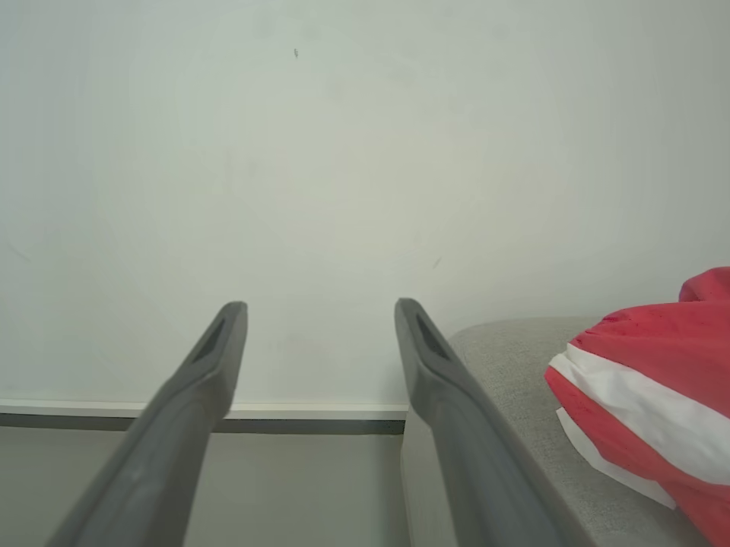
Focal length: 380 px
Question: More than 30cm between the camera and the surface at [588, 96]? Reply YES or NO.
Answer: YES.

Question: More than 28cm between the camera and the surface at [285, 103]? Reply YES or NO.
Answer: YES.

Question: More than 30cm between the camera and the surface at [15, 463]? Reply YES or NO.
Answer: YES.

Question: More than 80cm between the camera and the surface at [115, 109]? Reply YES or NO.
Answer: NO.

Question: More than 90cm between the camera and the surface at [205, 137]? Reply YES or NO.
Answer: NO.

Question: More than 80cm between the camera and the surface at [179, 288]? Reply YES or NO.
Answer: NO.

